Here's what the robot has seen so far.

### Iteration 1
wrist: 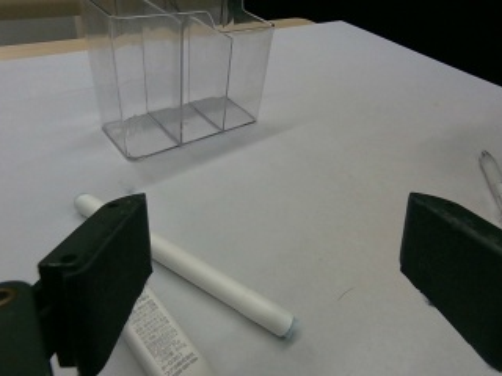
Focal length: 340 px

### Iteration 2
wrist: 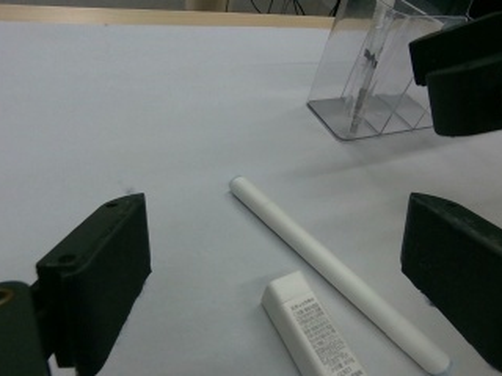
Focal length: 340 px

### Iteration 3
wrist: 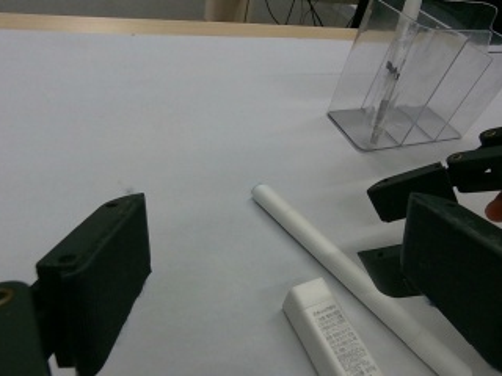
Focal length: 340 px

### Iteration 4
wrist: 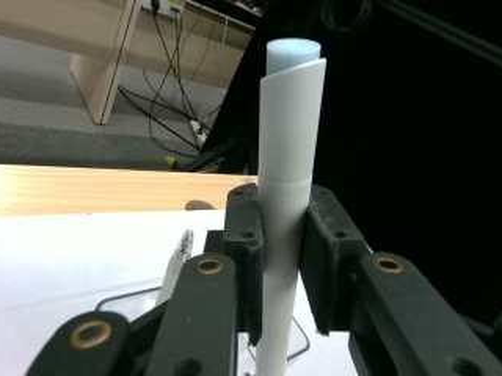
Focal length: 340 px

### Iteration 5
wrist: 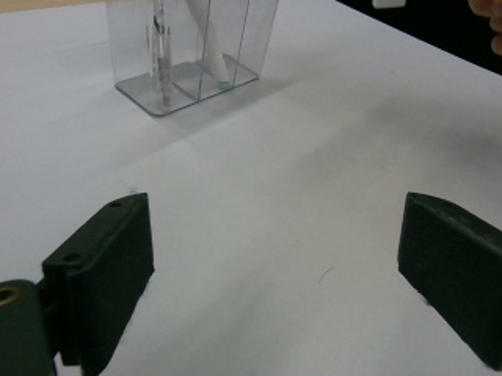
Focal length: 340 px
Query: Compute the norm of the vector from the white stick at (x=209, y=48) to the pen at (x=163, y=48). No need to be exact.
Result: 43 millimetres
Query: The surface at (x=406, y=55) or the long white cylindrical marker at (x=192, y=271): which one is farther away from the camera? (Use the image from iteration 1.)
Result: the surface at (x=406, y=55)
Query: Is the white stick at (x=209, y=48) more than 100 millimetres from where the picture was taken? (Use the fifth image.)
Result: yes
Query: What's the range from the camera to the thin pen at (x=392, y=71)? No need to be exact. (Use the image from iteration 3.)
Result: 234 millimetres
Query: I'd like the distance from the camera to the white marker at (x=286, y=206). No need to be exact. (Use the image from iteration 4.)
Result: 91 millimetres
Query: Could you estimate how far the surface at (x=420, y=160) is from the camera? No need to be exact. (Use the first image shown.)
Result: 308 millimetres
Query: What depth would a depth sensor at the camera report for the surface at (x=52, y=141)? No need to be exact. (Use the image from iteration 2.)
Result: 215 millimetres
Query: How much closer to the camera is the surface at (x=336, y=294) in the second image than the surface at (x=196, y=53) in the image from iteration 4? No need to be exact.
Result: 1522 millimetres
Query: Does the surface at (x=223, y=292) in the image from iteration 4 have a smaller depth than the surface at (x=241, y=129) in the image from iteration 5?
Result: yes
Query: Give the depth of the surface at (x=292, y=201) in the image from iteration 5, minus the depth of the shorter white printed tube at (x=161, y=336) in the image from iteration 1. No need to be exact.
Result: 86 millimetres
